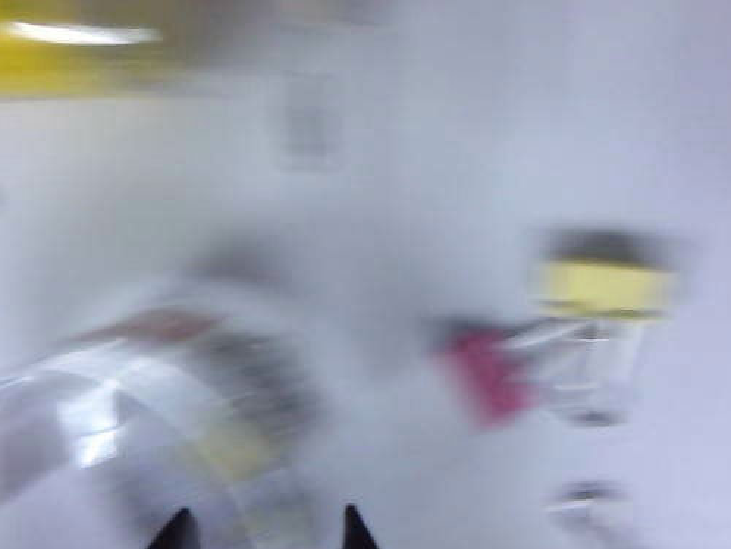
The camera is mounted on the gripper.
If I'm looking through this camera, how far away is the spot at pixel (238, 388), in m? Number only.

0.21

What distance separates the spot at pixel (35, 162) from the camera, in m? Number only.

0.21

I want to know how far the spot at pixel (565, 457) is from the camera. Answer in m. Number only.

0.19

